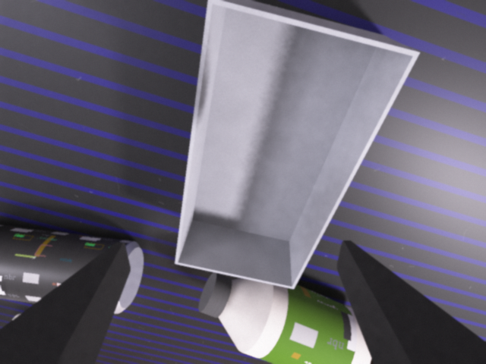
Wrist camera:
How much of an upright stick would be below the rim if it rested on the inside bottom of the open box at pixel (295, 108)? 1.6 inches
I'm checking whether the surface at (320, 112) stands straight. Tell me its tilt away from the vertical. 90°
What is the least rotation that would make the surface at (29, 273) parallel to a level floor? 42°
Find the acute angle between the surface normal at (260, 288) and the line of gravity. 88°
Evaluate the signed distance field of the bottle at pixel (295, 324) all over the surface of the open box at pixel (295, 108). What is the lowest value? 0.8 inches
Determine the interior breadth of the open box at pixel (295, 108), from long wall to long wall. 3.0 inches
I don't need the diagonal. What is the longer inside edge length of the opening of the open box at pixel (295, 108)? 5.7 inches
